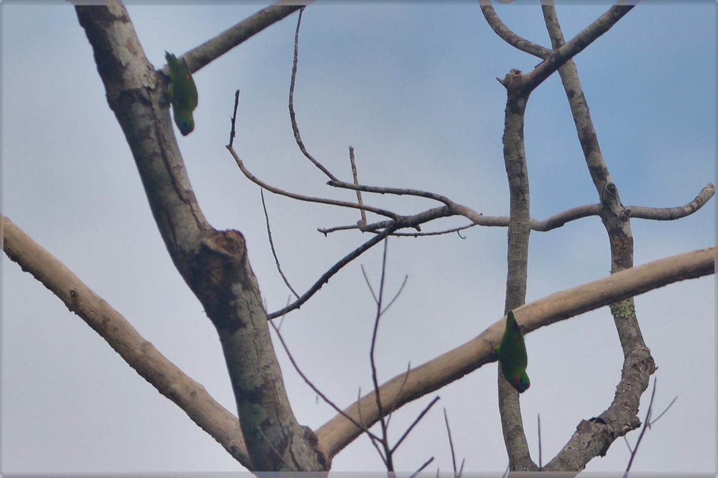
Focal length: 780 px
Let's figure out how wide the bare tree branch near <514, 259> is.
3.1 centimeters
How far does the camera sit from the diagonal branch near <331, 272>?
136.9 centimeters
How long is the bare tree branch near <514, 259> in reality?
71.8 centimeters
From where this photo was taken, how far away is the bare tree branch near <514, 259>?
144.1 centimeters
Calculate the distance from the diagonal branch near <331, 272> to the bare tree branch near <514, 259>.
34.3 centimeters
